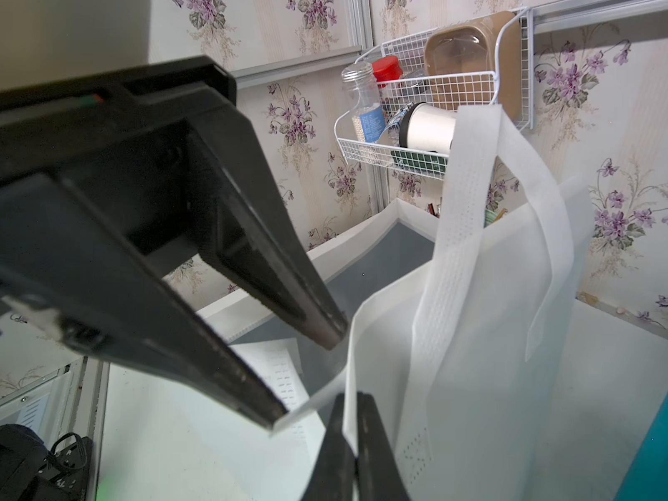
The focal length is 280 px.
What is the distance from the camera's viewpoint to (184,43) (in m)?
0.507

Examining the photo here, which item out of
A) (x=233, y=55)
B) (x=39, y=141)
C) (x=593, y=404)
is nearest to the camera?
(x=39, y=141)

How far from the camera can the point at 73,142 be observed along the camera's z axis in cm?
6.7

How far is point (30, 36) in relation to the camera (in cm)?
6.4

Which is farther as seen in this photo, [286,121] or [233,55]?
[286,121]

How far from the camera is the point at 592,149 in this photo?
0.396m

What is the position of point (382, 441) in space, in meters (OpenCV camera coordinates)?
(0.012, 0.045, 0.070)

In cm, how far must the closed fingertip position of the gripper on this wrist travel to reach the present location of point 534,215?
12.2

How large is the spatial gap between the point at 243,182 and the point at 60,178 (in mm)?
40

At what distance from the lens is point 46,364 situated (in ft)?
1.903

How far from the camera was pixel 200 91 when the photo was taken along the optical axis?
0.093m

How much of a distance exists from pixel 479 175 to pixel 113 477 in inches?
21.58

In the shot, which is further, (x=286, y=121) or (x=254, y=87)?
(x=286, y=121)

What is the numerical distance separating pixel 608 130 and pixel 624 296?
24.5 centimetres

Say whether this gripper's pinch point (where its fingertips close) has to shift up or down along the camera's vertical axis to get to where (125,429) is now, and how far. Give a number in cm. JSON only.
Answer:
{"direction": "down", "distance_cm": 20.3}

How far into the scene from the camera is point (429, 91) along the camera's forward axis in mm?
450

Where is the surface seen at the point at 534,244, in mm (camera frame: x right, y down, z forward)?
(101, -3, 135)

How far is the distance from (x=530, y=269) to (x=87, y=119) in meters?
0.177

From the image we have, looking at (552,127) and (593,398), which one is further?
(552,127)

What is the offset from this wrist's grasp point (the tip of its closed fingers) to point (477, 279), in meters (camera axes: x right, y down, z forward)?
(0.058, -0.038, 0.026)

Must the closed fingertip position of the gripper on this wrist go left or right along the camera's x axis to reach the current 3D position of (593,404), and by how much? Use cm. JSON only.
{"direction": "right", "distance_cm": 30.7}

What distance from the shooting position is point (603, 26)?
34.1 cm

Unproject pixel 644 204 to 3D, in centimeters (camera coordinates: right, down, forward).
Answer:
(43.7, -6.0, 36.8)

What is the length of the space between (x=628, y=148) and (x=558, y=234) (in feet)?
1.293

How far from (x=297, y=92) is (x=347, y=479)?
68.6 cm

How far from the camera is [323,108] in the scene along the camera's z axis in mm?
674

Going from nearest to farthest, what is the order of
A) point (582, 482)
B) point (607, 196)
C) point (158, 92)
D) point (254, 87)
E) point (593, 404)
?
point (158, 92)
point (582, 482)
point (593, 404)
point (607, 196)
point (254, 87)
